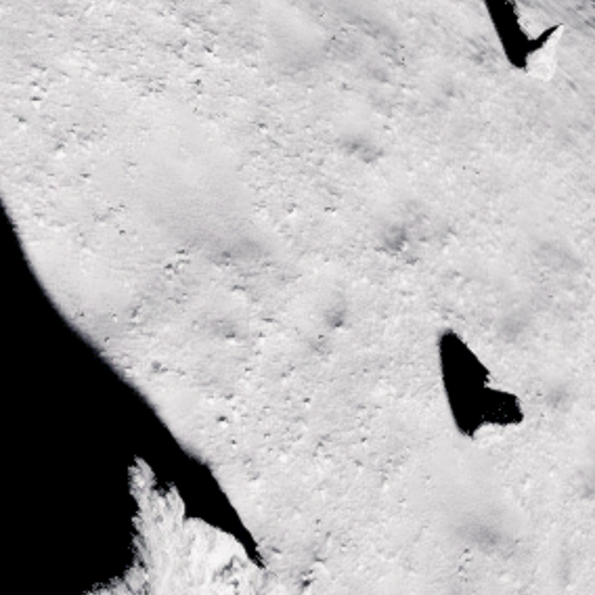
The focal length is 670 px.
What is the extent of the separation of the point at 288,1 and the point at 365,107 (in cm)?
147

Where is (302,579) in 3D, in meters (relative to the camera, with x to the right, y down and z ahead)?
(0.01, 2.30, 5.41)

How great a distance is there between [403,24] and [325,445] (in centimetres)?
600

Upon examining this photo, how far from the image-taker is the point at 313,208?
691 centimetres

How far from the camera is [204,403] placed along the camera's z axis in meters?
5.29

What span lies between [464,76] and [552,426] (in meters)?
4.84

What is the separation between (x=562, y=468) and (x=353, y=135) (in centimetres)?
471

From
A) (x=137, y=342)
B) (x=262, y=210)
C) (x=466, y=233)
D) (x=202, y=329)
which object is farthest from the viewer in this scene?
(x=466, y=233)

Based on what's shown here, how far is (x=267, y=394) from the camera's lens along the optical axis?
5768mm

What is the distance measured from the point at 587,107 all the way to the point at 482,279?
5930mm

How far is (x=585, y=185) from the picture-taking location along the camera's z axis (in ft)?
37.9

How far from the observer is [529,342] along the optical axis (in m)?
8.94

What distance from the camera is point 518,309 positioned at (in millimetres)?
8992

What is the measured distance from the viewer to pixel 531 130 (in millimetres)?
10811

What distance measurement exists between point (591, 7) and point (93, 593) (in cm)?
1813

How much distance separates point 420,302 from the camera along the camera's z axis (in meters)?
7.62

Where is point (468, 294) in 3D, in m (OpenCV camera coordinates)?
(1.89, -0.01, 8.29)

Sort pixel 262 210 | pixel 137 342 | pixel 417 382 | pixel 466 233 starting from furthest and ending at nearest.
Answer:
pixel 466 233 → pixel 417 382 → pixel 262 210 → pixel 137 342

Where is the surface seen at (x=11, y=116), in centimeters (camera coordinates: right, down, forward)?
(-220, -138, 490)

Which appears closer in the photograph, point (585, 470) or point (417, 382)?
point (417, 382)

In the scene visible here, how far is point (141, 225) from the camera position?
5.41 metres

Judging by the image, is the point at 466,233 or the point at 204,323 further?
the point at 466,233

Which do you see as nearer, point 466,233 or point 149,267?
point 149,267
